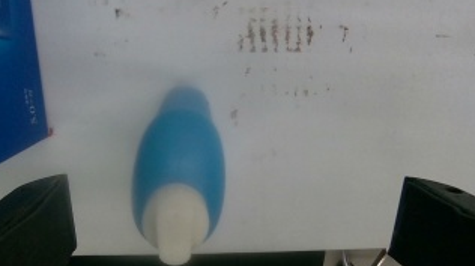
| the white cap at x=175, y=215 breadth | 3.2 cm |
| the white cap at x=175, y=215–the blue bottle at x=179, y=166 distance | 2.9 cm |
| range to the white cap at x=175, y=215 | 15.5 cm |
